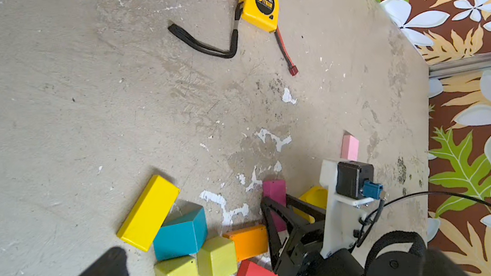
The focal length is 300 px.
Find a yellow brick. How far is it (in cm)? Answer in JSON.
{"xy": [139, 231], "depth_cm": 26.5}
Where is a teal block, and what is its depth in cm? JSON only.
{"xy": [183, 233], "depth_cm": 28.5}
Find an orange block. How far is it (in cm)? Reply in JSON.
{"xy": [250, 238], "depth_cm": 34.6}
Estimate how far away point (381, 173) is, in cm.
60.6
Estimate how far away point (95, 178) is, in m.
0.260
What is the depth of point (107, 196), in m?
0.264
